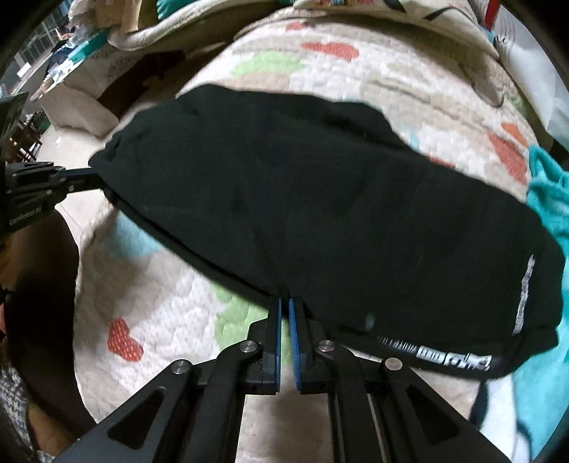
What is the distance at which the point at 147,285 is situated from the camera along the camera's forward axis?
5.91 inches

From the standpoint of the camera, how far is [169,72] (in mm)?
775

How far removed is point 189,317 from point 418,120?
0.303 m

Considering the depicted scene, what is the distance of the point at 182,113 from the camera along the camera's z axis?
184 millimetres

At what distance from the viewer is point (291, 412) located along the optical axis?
11.7 centimetres

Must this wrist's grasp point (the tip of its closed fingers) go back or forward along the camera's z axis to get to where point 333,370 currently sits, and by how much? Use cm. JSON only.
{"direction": "back", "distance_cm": 6.3}

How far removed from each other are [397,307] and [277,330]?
0.084 metres

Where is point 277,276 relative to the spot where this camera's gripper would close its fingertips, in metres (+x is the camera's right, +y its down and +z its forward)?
(-0.003, -0.017, 0.006)

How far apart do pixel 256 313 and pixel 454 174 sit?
0.206 meters

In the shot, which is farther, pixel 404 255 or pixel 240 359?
pixel 404 255

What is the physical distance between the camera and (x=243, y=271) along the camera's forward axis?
0.139 m

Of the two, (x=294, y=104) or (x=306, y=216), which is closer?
(x=306, y=216)

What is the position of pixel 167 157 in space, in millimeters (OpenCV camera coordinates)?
(-103, -80, 169)

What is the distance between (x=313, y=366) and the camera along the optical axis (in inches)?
2.73

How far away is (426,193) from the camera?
0.449 feet

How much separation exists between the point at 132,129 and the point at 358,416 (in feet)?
1.007

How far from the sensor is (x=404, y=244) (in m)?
0.130

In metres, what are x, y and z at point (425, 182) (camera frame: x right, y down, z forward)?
(0.113, -0.049, 0.140)

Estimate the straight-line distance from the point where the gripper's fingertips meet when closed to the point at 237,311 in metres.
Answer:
0.035

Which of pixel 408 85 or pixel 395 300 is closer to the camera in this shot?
pixel 395 300

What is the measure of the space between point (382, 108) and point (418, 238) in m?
0.165

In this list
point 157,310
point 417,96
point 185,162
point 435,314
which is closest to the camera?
point 435,314

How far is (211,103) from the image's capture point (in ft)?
0.583

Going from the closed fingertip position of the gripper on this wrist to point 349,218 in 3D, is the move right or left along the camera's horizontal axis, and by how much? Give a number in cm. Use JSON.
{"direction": "right", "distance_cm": 4.3}

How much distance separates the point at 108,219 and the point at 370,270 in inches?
9.73

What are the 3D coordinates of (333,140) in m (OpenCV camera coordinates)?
(0.041, -0.082, 0.153)

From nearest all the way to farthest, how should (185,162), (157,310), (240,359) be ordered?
(240,359)
(157,310)
(185,162)
